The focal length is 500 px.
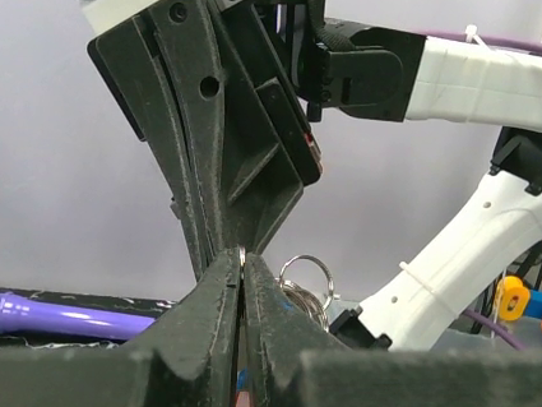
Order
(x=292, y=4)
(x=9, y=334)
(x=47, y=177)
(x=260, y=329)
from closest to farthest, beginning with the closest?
(x=260, y=329)
(x=292, y=4)
(x=9, y=334)
(x=47, y=177)

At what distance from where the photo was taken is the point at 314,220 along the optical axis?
732 mm

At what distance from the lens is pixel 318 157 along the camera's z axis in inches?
9.20

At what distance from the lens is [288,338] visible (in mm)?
82

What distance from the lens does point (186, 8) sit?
19.3cm

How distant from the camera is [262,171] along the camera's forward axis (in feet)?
0.718

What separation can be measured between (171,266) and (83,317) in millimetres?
164

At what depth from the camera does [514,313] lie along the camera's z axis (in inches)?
31.32

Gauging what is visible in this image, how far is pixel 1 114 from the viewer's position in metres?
0.616

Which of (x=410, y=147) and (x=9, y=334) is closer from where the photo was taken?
(x=9, y=334)

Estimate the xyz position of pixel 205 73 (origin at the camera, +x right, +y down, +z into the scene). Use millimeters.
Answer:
(-25, -50, 192)

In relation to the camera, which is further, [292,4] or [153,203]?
[153,203]

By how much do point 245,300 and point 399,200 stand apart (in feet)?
2.148

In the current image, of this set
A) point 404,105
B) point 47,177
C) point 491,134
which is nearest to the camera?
point 404,105

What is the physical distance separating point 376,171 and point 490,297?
27.1 cm

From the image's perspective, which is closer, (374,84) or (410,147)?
(374,84)

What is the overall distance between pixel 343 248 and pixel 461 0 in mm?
367

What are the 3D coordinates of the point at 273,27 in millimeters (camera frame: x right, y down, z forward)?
(1, -102, 290)

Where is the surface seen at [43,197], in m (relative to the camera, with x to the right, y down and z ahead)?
(-0.309, -0.009, 0.665)

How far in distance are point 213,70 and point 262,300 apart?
0.116 m

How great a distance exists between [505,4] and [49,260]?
0.703m

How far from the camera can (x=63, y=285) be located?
0.723m

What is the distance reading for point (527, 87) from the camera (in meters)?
0.378
